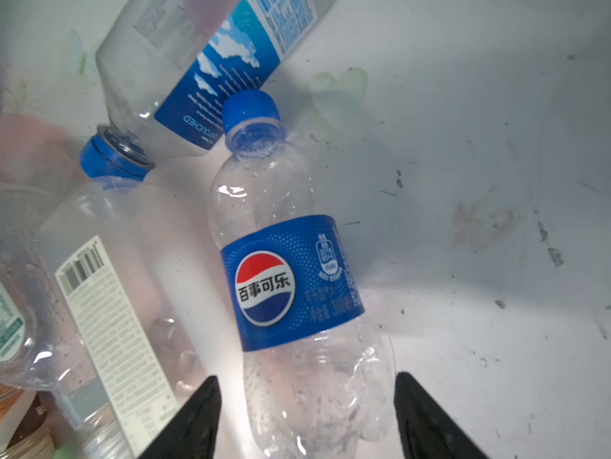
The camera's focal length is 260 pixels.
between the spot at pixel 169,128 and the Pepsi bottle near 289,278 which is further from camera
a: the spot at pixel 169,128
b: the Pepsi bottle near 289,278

a

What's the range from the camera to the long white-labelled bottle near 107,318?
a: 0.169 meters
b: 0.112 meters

b

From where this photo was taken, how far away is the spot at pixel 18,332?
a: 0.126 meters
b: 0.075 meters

a

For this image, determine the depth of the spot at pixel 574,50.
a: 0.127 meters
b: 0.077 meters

a

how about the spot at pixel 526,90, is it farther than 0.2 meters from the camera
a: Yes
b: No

b

